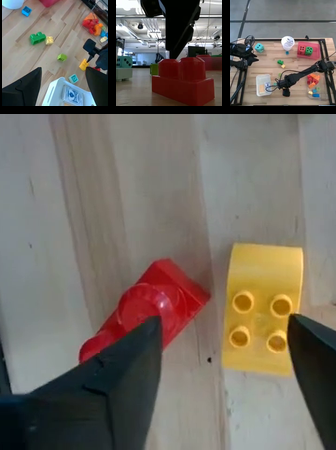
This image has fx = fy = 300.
the yellow brick at (262, 309) or point (31, 270) nearer to camera
The yellow brick at (262, 309).
which one closer to camera, point (34, 321) or point (184, 145)?
Point (184, 145).
how far away is point (205, 178) from the camera in this shot
Around 5.8 inches.
Is it more than 7 inches from the camera to point (329, 319)? (yes/no)
No.
From this vantage point, how far off is point (283, 286)?
Around 4.9 inches.
the depth at point (269, 382)?
Around 6.0 inches.
Estimate the true distance between point (283, 286) and the yellow brick at (262, 309).
Around 0.5 inches.
how far point (31, 270) from point (184, 145)
Around 4.4 inches.
